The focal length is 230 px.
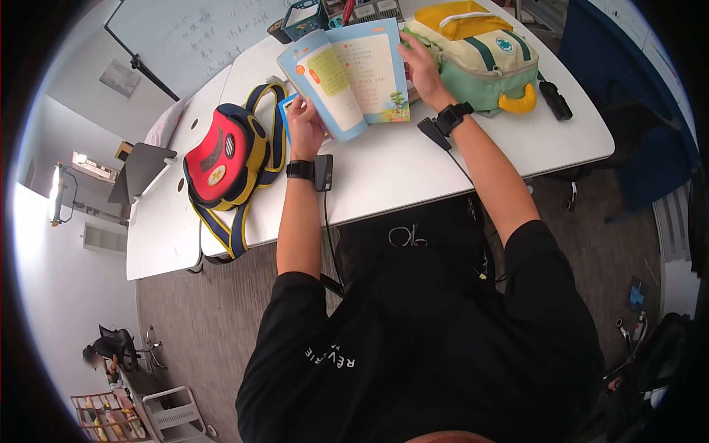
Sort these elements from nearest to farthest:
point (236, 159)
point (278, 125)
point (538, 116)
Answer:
point (538, 116) → point (236, 159) → point (278, 125)

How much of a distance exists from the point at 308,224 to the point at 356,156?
170 millimetres

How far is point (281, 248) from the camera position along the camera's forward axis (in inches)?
15.61

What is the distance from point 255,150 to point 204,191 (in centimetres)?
16.9

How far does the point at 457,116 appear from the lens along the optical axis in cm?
31.3

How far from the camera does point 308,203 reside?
41.2 cm

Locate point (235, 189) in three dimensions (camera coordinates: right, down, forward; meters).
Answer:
(-0.290, -0.072, 0.455)

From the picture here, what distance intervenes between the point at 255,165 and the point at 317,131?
0.601ft

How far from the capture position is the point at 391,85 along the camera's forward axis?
0.365m

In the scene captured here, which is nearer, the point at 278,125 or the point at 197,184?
the point at 197,184

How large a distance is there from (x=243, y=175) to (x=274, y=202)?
9.8cm

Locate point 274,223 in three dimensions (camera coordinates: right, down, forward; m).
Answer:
(-0.196, 0.005, 0.482)

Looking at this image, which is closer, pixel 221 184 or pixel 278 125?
pixel 221 184

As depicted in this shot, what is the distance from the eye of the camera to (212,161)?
52.0 cm

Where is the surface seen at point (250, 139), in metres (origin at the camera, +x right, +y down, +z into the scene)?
(-0.258, -0.188, 0.452)

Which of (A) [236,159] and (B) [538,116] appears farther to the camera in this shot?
(A) [236,159]

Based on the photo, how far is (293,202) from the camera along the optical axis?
0.404 meters

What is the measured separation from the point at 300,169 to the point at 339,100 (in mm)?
146

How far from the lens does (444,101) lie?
31.3cm

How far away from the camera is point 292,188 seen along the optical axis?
1.342 ft

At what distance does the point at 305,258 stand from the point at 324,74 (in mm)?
323

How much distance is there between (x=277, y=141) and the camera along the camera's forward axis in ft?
1.770

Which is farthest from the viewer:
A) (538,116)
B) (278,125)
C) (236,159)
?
(278,125)
